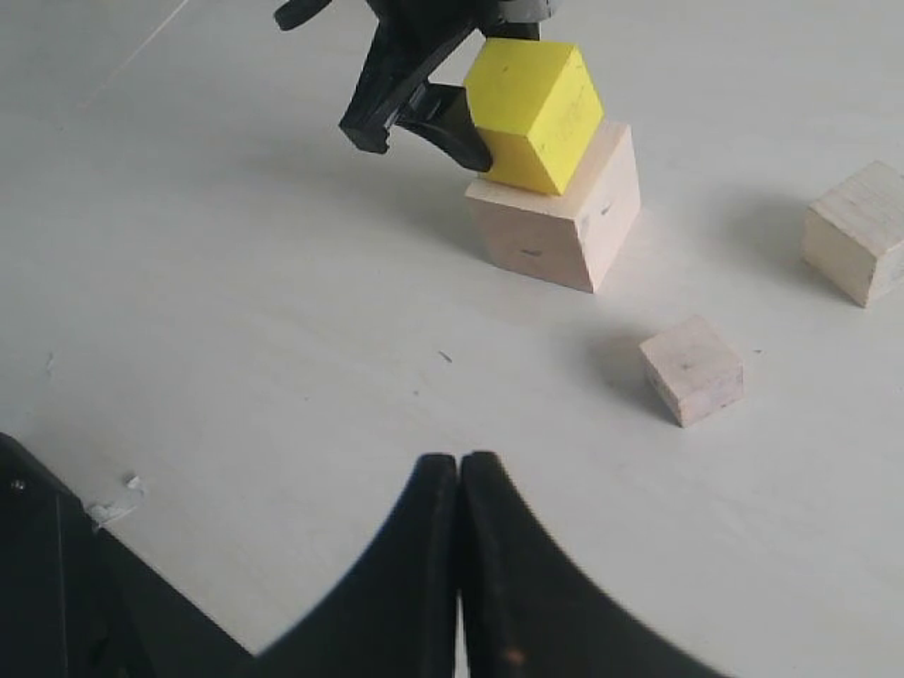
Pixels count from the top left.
The yellow cube at <534, 105>, left of the hand or right of it? Use a full sentence.
Answer: The lateral correction needed for the yellow cube at <534, 105> is to the right.
How far off are the gripper fingertips from the small cube at <855, 225>? Give it in millimeters. Use a full sentence.
Answer: The distance from the fingertips to the small cube at <855, 225> is 349 mm.
Which way in the onboard image, up or down, gets the tool pointing at the yellow cube at <534, 105>? Use a full sentence.
Answer: In the wrist camera image, pointing straight at the yellow cube at <534, 105> requires the gripper to move up.
Along the tool's pointing axis, how far past the tip is the smallest cube at <695, 370>? Give it in millimeters. Use a full sentence.
Answer: To be level with the smallest cube at <695, 370>, the gripper must still advance 241 mm.
Does the smallest cube at <695, 370> lie on the left-hand or right-hand side of the gripper? Use a full sentence.
Answer: Relative to the gripper, the smallest cube at <695, 370> is on the right.
From the fingertips, how far forward (along the gripper axis) is the yellow cube at <534, 105>? Give it in millimeters. Use a full sentence.
Answer: Projected onto the approach axis, the distance from the fingertips to the yellow cube at <534, 105> comes to 296 mm.
